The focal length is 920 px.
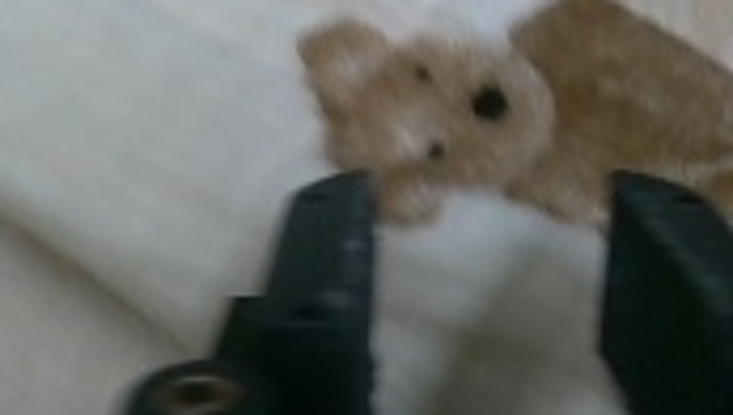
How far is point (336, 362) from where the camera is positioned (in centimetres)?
7.3

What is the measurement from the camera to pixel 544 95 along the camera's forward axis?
12.2cm

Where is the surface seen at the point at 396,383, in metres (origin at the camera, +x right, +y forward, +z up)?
(0.003, 0.104, -0.020)

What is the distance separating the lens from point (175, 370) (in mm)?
71

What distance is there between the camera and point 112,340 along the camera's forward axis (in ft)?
0.417

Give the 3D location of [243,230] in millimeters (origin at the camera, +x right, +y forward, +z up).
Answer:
(-15, 112, -3)

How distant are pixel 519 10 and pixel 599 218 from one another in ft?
0.117

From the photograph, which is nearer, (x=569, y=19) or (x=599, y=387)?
(x=599, y=387)

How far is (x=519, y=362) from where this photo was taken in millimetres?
103

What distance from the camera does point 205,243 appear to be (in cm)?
11.1

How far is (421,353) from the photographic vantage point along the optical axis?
105 millimetres

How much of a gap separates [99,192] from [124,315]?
0.057 ft

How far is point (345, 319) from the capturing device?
0.242 ft

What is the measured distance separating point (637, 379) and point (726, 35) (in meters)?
0.084

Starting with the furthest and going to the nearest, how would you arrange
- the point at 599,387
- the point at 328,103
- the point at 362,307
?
the point at 328,103 > the point at 599,387 > the point at 362,307

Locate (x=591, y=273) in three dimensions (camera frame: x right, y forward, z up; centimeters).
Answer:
(2.7, 11.0, -0.8)

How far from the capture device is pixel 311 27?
130 mm

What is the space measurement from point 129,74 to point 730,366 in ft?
0.281

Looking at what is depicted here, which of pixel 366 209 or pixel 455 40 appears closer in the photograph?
pixel 366 209

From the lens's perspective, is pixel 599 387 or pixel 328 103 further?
pixel 328 103

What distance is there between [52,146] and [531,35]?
68 millimetres

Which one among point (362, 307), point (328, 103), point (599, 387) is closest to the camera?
point (362, 307)

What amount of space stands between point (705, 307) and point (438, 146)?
50mm
